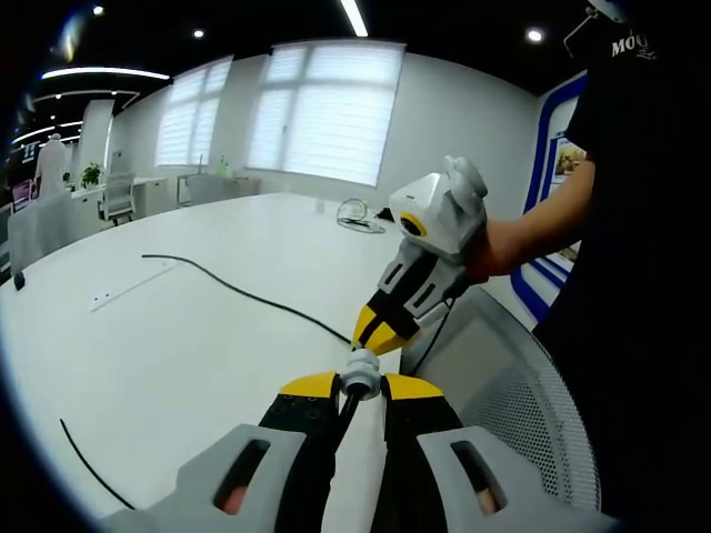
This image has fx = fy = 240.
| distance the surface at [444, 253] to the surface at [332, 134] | 2.60 metres |
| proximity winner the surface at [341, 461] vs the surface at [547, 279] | the surface at [341, 461] |
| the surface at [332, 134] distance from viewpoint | 2.30 metres |
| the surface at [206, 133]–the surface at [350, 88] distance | 2.31 metres |
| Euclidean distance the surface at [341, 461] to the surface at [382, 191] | 2.45 metres |
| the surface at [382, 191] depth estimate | 2.40 metres |
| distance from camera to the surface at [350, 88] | 2.06 metres |
